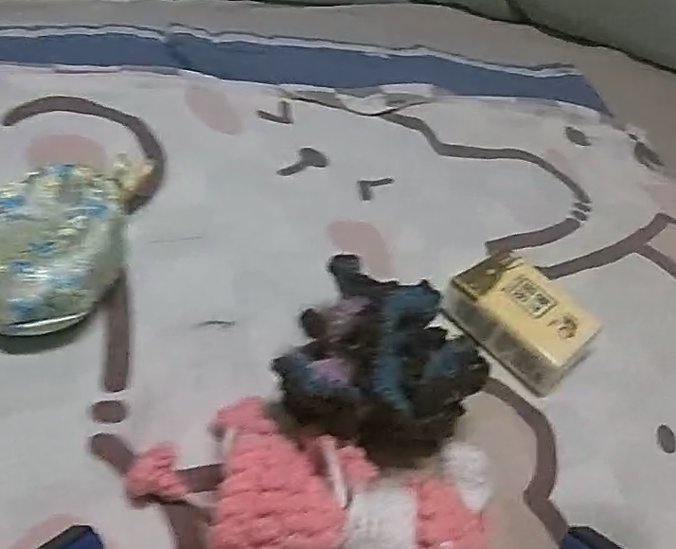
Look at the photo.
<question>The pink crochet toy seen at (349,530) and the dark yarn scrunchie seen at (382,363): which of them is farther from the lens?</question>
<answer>the dark yarn scrunchie</answer>
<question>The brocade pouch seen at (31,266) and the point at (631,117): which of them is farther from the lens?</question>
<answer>the point at (631,117)</answer>
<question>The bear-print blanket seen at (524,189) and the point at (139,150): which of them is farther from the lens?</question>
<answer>the bear-print blanket seen at (524,189)</answer>
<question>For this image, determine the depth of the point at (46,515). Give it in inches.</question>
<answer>roughly 8.8 in</answer>
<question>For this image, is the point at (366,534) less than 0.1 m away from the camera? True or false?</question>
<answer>false</answer>
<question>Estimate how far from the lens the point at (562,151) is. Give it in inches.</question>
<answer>roughly 20.3 in</answer>
